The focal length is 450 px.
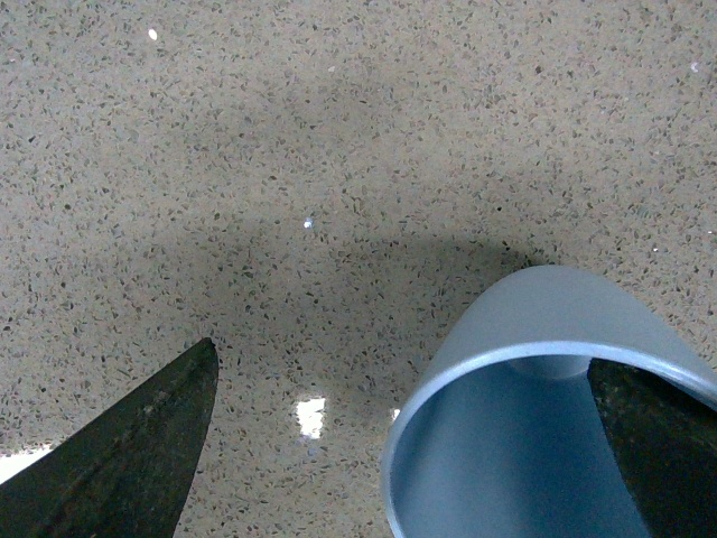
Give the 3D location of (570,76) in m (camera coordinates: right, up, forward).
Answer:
(0.093, 0.087, 0.194)

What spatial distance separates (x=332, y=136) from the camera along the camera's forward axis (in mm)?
195

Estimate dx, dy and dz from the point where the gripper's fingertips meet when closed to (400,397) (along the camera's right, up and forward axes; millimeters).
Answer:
(10, -31, 91)

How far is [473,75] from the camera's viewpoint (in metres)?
0.20

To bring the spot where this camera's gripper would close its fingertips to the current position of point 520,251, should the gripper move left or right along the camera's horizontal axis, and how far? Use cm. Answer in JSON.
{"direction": "right", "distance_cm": 6.1}

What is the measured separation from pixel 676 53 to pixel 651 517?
0.650 ft

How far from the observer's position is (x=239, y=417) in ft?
0.63

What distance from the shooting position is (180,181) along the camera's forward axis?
0.640 feet

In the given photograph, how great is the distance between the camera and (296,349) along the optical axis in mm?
193

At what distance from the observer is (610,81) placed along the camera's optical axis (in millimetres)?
193

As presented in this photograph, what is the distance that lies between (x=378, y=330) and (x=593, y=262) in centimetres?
9.7

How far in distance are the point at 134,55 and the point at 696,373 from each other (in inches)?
9.01

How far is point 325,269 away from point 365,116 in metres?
0.07

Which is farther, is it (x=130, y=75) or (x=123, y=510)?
(x=130, y=75)

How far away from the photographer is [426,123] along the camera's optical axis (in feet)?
0.64

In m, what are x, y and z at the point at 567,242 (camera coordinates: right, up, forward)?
(0.091, 0.014, 0.192)

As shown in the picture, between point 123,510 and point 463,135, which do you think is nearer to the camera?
point 123,510

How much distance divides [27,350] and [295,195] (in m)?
0.14

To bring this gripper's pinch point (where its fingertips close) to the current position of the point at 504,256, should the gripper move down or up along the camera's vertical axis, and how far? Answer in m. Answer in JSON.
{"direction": "up", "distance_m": 0.030}

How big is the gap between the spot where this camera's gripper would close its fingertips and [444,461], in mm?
39

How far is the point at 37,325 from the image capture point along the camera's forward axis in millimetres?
193

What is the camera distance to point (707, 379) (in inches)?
2.88

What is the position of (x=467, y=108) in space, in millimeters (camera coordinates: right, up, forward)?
(48, 73, 194)

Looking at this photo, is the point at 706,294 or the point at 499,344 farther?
the point at 706,294
